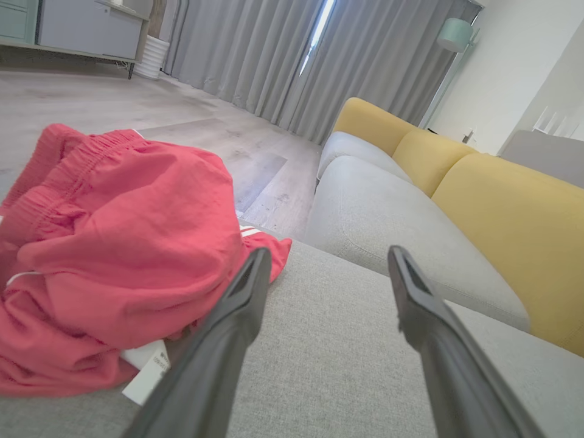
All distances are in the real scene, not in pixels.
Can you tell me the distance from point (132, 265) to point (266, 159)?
2073 mm

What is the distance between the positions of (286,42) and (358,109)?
4.315ft

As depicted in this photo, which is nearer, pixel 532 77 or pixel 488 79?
pixel 532 77

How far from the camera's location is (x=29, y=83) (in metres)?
1.695

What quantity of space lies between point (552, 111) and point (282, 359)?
2131 mm

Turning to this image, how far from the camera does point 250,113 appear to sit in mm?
3659

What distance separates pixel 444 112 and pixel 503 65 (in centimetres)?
77.2

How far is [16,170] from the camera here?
39.52 inches

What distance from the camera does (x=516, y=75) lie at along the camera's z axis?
1.836 m

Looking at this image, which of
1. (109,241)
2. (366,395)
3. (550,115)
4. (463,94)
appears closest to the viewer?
(109,241)

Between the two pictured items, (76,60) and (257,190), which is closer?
(257,190)

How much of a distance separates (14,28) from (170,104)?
3.215 feet

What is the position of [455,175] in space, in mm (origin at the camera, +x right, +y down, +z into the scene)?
(862, -232, 1487)

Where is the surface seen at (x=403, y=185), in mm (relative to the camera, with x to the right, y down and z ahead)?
(516, -155, 1336)

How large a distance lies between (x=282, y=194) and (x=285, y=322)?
144.6 cm

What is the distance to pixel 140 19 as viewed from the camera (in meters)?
2.453

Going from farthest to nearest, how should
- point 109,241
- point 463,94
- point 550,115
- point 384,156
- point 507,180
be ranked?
point 463,94
point 384,156
point 550,115
point 507,180
point 109,241

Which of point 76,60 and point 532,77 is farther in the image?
point 76,60

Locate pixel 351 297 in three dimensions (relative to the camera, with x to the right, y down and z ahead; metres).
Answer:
(0.073, 0.097, 0.356)

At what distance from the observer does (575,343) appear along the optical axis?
0.604 m

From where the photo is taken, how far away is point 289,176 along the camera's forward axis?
6.697 feet

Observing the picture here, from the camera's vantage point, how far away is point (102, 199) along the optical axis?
0.669 feet

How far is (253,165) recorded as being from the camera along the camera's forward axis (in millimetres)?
1949
